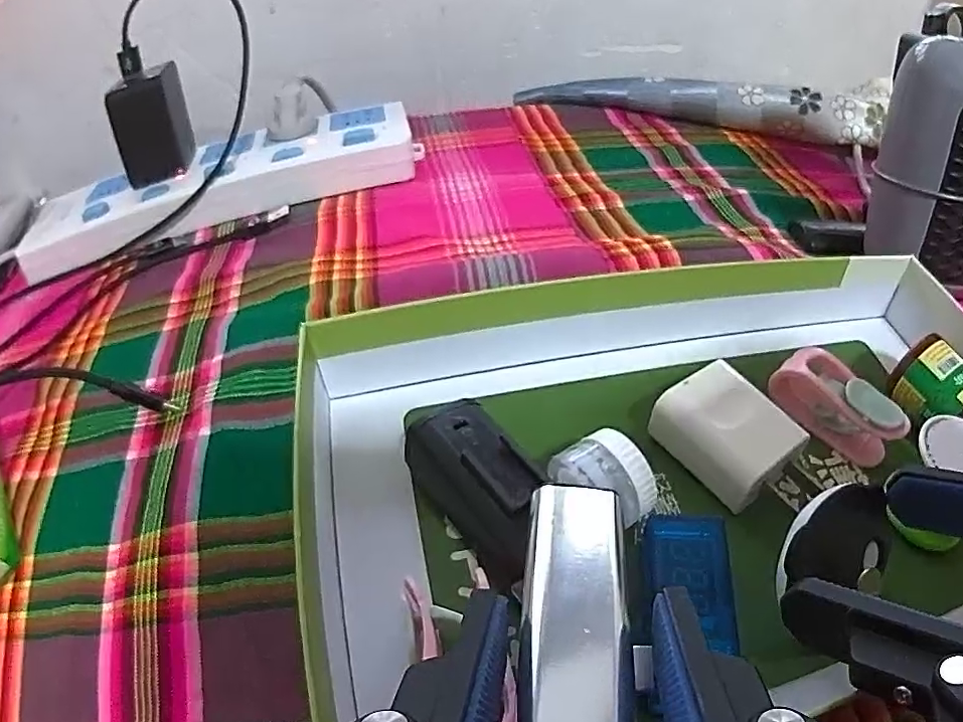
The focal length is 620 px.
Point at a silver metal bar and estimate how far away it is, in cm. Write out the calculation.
Pixel: (576, 627)
Edge pixels: (518, 647), (633, 653)
Size in pixels = √((633 - 518)² + (653 - 647)²) = 115 px
Real size ≈ 2.2 cm
Depth = focal length · real size / size in pixels = 620 · 2.2 / 115 = 11.9 cm
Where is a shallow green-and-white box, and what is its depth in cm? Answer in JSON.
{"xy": [335, 489], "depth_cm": 17.9}
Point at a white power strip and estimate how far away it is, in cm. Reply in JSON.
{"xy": [223, 187], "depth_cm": 27.2}
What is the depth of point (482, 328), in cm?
19.7
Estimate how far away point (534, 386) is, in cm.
20.9
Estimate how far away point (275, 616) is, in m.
0.154
